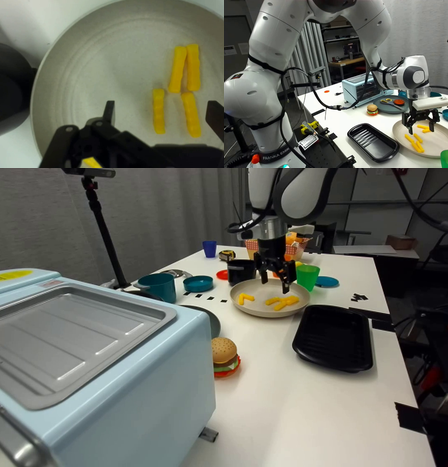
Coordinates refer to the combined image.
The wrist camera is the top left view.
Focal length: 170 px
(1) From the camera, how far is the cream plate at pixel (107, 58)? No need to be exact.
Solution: 20 centimetres.
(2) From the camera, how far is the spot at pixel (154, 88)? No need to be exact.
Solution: 20 centimetres.
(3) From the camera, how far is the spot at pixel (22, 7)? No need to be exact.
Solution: 21 centimetres.
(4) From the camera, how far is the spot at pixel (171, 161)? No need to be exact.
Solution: 8 centimetres.
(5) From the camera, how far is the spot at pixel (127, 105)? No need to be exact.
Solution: 20 centimetres.
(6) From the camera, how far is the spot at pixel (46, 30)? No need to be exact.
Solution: 21 centimetres.
